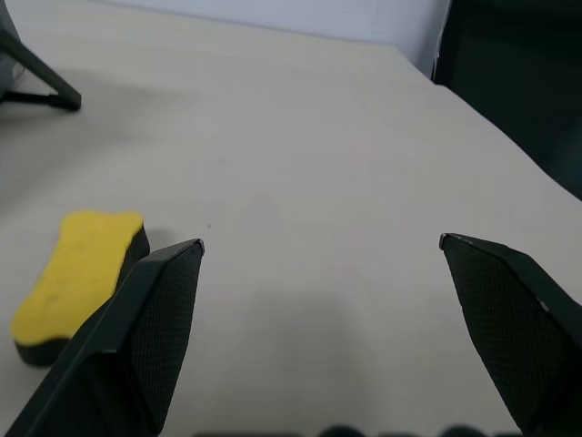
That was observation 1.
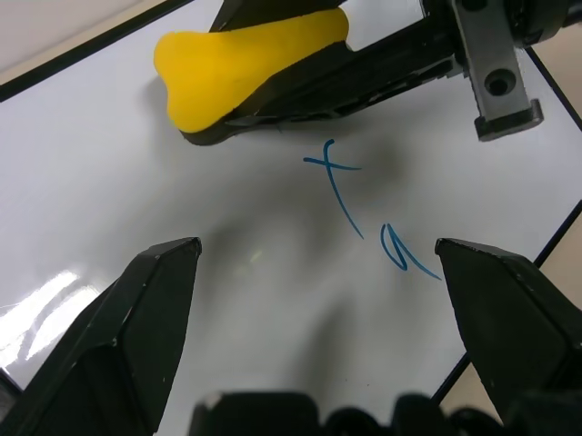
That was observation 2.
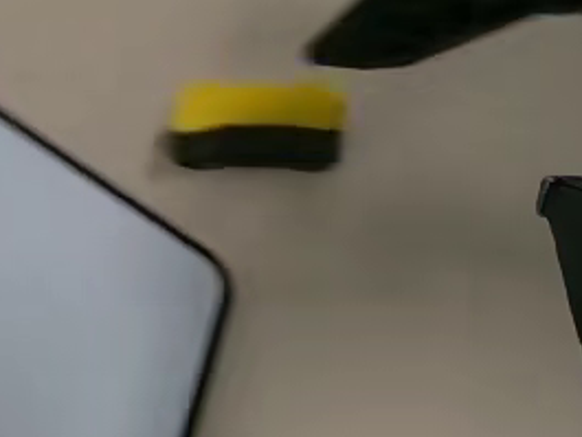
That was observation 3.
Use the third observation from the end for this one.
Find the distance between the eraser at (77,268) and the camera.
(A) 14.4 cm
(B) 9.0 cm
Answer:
(A)
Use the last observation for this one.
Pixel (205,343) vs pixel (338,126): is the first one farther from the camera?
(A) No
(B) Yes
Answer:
(A)
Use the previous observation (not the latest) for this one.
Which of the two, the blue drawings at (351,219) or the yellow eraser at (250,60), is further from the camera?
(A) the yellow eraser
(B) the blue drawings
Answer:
(B)
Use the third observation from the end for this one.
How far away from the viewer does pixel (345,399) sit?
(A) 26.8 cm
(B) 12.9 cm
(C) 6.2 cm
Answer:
(B)
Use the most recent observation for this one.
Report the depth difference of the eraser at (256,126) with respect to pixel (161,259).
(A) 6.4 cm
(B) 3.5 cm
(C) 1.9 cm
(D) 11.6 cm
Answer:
(A)
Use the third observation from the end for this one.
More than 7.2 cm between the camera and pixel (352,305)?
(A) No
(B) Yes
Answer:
(B)
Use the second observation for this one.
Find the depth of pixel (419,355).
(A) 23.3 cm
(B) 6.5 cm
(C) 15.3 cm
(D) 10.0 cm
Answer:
(C)
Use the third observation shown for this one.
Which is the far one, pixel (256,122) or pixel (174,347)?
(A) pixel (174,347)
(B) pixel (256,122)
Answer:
(B)
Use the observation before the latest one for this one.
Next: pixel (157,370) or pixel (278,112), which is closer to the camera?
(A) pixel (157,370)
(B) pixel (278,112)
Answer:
(A)
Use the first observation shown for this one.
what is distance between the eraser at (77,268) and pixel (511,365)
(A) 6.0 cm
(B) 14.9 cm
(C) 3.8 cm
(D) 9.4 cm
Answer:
(B)
